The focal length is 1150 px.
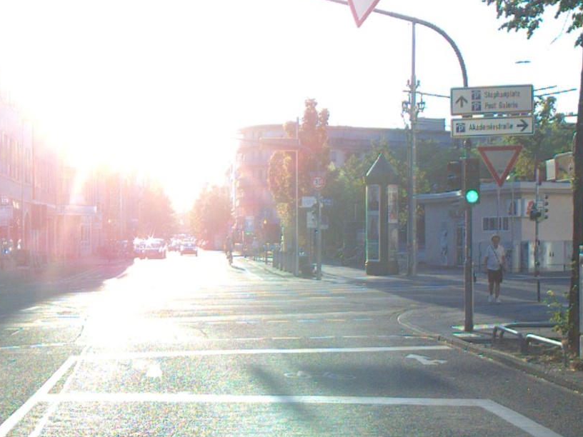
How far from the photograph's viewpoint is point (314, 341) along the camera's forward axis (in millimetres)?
18983

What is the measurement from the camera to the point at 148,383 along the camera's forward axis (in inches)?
502

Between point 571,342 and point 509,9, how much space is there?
4519 millimetres

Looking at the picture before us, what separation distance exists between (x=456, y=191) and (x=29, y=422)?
184ft

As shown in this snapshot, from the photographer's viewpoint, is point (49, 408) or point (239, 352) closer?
point (49, 408)

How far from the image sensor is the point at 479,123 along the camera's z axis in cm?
2167

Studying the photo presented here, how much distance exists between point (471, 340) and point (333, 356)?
11.8ft

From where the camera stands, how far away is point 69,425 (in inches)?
387

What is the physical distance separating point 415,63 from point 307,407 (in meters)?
41.9

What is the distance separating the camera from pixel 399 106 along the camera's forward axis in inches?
2025

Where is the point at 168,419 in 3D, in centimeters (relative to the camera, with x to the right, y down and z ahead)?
(-109, 170, 1016)

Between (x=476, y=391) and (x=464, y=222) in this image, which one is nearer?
(x=476, y=391)

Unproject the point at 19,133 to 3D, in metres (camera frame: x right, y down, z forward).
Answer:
(-15.77, -4.69, 66.12)

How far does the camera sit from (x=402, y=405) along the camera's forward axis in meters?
11.6

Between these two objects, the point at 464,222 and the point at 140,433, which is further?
the point at 464,222

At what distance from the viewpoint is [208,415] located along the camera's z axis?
1030 centimetres

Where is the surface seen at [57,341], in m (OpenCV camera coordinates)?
(-3.71, 1.86, 18.08)

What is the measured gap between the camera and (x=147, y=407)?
35.8ft

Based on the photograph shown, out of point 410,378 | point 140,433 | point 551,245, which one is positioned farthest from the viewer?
point 551,245

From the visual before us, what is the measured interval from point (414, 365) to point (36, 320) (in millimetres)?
10452

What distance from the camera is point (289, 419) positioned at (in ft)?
34.0

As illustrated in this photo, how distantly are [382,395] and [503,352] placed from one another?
5211 millimetres

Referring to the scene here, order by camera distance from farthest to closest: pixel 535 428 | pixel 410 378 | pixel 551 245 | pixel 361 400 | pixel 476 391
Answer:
pixel 551 245 → pixel 410 378 → pixel 476 391 → pixel 361 400 → pixel 535 428
